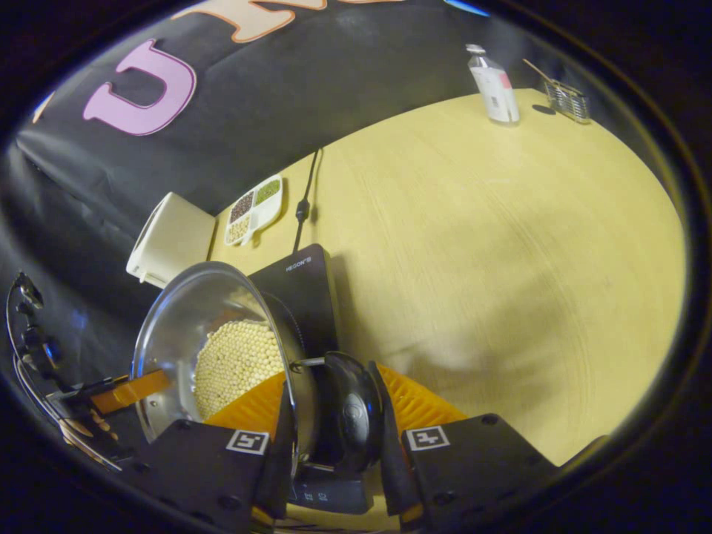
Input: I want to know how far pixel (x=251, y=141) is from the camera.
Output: ~41.7 cm.
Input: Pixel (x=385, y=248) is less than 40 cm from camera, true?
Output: Yes.
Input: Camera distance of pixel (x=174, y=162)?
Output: ~39.5 cm.
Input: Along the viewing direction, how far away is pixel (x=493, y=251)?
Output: ~21.2 cm.
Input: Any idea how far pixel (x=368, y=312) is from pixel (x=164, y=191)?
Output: ~63.1 cm.
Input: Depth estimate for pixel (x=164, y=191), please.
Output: ~45.4 cm.
